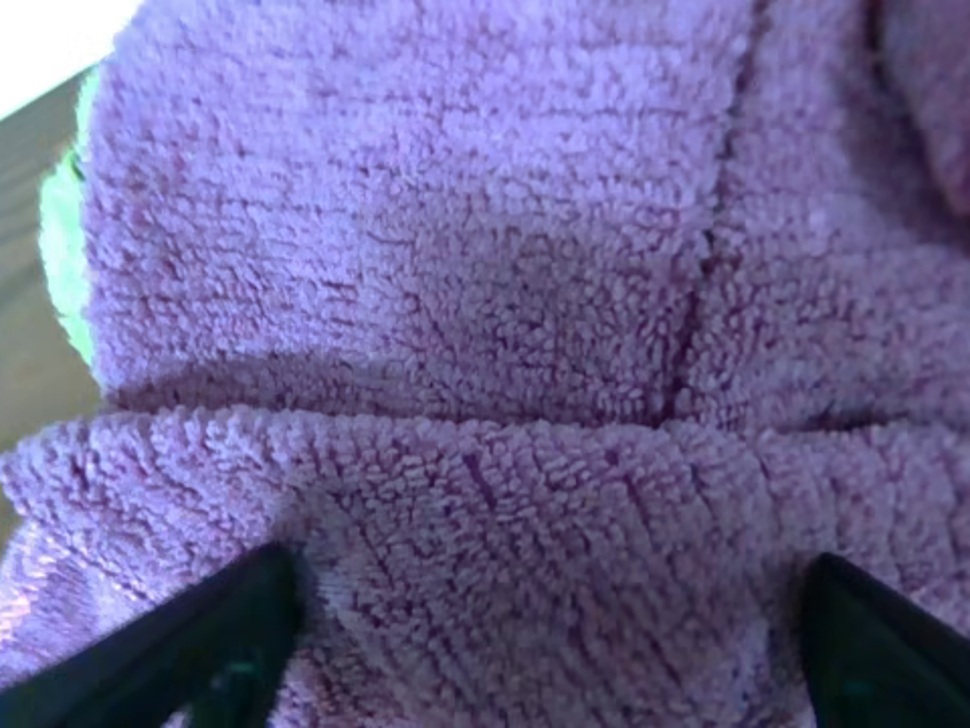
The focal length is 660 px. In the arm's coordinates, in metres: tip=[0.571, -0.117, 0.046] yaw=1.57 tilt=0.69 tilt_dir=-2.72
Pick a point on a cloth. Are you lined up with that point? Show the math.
Cloth: at (625, 300)
Where the gripper would land if lowered straight down: (544, 601)
Offset right in the image ≈ 0.015 m
Offset up in the image ≈ 0.041 m
Image right, in the arm's axes = (cos(yaw), sin(yaw)) = (cos(1.57), sin(1.57)) = (0.001, 1.000)
Image up, in the arm's axes = (-sin(yaw), cos(yaw)) = (-1.000, 0.001)
Move = offset right * image right + offset up * image up = 0.015 * (0.001, 1.000) + 0.041 * (-1.000, 0.001) = (-0.041, 0.015) m
Target = tip + move = (0.571, -0.117) + (-0.041, 0.015) = (0.530, -0.102) m
Length of the move = sqrt((-0.041)^2 + 0.015^2) = 0.044 m
Lined up (within 0.02 m)? 0.044 >= 0.02, so no
